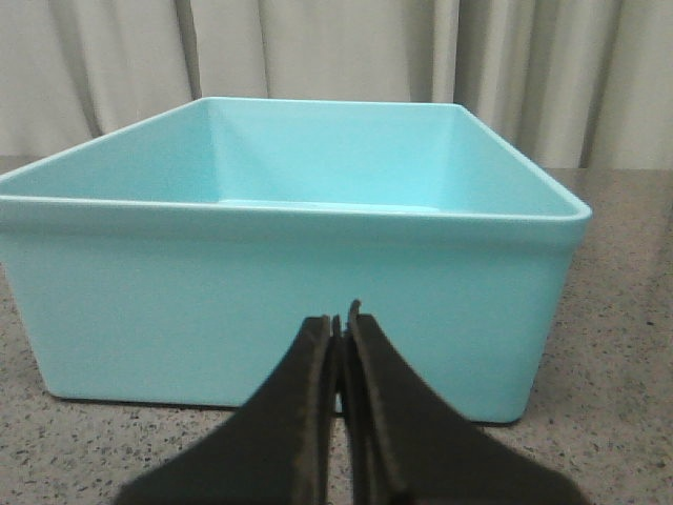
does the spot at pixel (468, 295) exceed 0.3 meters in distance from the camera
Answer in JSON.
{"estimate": false}

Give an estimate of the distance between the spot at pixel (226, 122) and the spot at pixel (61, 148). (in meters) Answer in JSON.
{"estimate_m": 0.318}

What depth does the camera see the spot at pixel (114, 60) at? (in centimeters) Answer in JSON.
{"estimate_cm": 63.1}

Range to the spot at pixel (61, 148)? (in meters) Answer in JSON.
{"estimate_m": 0.674}

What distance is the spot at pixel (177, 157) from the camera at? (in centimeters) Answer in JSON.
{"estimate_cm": 40.4}

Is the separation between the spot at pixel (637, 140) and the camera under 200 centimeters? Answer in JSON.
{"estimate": true}

